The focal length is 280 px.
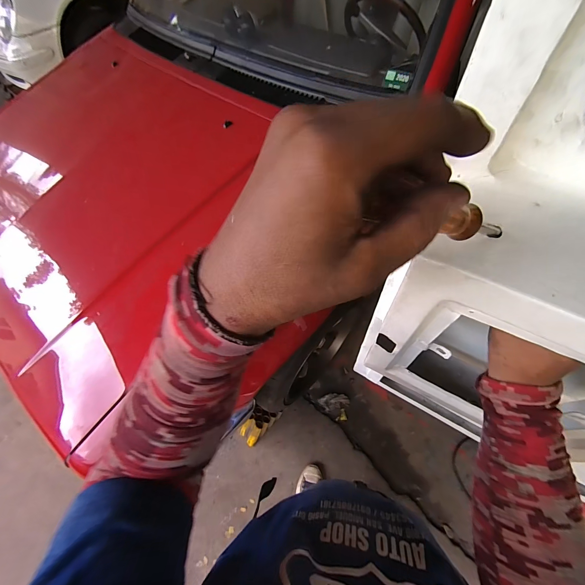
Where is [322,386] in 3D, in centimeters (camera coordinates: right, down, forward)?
(14.8, 46.9, 138.4)

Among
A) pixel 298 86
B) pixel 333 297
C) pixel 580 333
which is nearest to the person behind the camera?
pixel 333 297

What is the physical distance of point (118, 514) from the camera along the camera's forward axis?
18.7cm

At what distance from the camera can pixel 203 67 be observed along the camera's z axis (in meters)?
0.934

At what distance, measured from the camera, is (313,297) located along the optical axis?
0.385 ft

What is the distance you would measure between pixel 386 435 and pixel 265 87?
4.640ft

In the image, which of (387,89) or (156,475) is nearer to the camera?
(156,475)

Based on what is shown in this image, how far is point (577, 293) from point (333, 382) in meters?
1.305

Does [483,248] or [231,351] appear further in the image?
[483,248]

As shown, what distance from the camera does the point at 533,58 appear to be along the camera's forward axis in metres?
0.161

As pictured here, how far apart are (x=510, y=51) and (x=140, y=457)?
35.2 cm

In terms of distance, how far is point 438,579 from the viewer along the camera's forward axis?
0.818ft

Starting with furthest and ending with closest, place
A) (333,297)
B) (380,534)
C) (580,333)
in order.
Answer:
(380,534), (580,333), (333,297)

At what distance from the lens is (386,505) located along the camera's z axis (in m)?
0.334

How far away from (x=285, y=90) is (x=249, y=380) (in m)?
0.875

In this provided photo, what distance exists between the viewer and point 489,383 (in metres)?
0.241

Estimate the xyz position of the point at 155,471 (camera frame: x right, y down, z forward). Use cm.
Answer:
(-10.0, 13.1, 20.3)

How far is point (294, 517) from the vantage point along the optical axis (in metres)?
0.325

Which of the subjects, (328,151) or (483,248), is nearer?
(328,151)

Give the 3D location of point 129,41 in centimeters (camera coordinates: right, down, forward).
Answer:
(-66.4, -102.1, 113.1)

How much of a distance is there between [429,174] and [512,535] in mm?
290

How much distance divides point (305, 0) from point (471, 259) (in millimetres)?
2354

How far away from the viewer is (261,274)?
11.2cm
